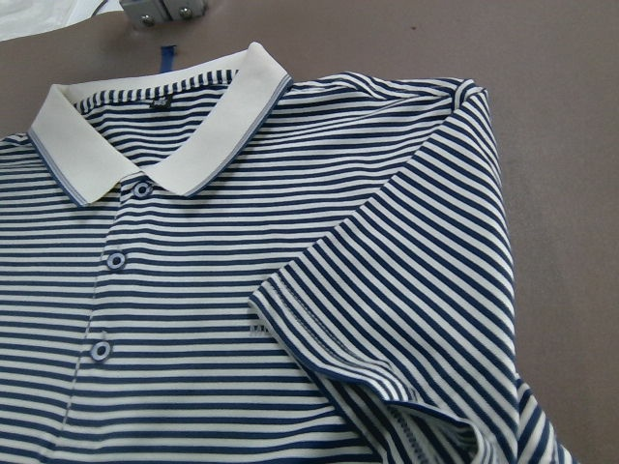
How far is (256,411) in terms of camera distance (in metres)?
0.206

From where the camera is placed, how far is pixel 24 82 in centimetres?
37.2

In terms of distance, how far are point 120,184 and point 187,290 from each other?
94 millimetres

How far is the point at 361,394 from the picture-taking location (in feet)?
0.637

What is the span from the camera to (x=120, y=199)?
28.1 cm

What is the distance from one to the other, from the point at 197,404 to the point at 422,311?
0.376ft

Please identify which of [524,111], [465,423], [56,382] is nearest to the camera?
[465,423]

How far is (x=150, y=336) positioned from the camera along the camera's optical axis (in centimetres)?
23.3

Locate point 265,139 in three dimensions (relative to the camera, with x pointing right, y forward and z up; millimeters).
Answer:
(-29, 286, 58)

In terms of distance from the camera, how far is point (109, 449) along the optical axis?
209 mm

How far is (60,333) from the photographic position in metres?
0.246

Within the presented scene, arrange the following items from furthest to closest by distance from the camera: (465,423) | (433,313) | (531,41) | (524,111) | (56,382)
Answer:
(531,41) > (524,111) > (56,382) > (433,313) > (465,423)

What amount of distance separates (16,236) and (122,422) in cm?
15.2

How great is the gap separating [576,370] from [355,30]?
256mm

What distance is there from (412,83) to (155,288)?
0.196 metres

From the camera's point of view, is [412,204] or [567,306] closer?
[567,306]

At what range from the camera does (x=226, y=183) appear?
27.4 cm

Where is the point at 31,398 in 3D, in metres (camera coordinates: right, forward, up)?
(-0.145, 0.231, -0.087)

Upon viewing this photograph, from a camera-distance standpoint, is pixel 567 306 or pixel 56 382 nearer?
pixel 567 306

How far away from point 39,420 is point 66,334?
1.71 inches

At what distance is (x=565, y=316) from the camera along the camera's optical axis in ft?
0.662

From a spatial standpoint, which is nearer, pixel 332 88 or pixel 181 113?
pixel 332 88

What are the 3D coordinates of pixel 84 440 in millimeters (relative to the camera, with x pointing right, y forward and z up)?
(-108, 214, -101)
